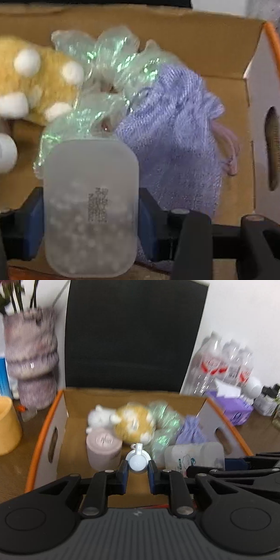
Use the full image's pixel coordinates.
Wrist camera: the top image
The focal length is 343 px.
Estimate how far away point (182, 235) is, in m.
0.082
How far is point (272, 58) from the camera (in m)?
0.237
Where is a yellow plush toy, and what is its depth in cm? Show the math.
Pixel: (17, 78)
Edge pixels: (0, 117), (23, 40)
Span in pixels = sqrt((23 - 0)^2 + (117 - 40)^2) = 80 px
Physical span: about 5.4 cm
Distance = focal length * physical span / span in pixels = 343 * 5.4 / 80 = 23.2 cm
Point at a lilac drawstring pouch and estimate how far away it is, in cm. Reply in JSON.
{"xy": [176, 137], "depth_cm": 22.9}
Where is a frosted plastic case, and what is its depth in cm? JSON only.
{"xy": [89, 206], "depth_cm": 12.9}
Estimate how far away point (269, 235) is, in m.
0.078
